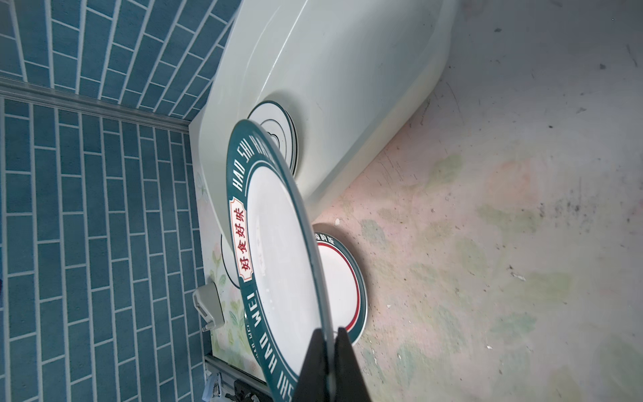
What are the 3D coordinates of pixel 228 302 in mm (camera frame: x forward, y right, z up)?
(619, -268, -236)

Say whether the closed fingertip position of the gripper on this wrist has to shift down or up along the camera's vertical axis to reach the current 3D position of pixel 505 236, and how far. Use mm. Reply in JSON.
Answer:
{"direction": "up", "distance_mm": 26}

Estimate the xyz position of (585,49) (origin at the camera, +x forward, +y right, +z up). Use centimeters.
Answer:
(19.1, 21.7, 12.7)

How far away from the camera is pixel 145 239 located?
670 millimetres

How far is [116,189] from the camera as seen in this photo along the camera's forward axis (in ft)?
2.101

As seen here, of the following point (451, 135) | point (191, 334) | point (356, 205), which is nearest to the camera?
point (451, 135)

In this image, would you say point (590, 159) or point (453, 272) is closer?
point (590, 159)

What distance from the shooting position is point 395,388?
31.0cm

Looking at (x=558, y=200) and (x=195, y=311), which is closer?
(x=558, y=200)

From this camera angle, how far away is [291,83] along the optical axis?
40.7 centimetres

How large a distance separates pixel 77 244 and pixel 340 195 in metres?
0.688

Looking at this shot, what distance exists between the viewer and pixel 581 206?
0.639ft

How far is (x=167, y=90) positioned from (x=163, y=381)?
771 mm

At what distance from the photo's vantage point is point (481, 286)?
0.244 meters

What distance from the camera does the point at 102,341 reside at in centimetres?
57.1

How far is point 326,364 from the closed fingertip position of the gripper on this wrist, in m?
0.017

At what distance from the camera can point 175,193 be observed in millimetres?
748

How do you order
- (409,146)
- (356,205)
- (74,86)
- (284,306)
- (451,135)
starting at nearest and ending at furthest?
(284,306) → (451,135) → (409,146) → (356,205) → (74,86)

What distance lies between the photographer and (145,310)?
0.643 meters

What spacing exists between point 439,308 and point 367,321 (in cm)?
10.8

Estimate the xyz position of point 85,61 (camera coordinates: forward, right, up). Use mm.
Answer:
(504, -535, 309)

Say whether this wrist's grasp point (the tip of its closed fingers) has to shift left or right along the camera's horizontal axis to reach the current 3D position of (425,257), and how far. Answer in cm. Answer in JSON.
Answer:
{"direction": "right", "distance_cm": 12.3}

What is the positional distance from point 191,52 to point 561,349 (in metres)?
0.777

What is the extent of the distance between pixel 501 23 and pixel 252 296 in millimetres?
344

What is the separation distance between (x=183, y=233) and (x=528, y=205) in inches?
33.63

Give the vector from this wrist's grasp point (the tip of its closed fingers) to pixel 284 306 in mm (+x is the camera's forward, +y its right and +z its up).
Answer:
(72, -29, -15)

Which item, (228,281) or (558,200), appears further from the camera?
(228,281)
